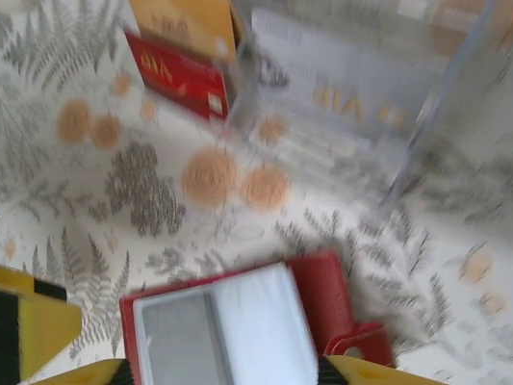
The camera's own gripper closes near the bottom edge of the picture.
- If I'm looking through this camera, how far away is the holder seen at (x=334, y=299) (millimeters)?
- 194 millimetres
- Estimate the left/right move needed to align the gripper with the holder seen at (x=334, y=299). Give it in millimeters.
- 58 millimetres right
- Would a 200 millimetres advance of the TCP along its approach vector fall short of the greyish credit card seen at (x=185, y=370)?
- nope
- Where's the greyish credit card seen at (x=185, y=370) relative to the claw, left or right?
- left
